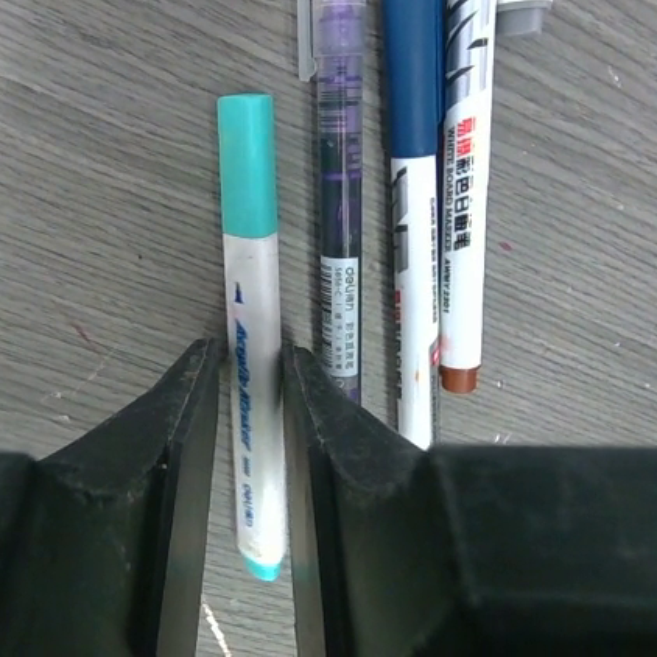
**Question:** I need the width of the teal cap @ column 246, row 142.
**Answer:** 0.01 metres.

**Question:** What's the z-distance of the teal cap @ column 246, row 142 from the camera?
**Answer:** 0.13 metres.

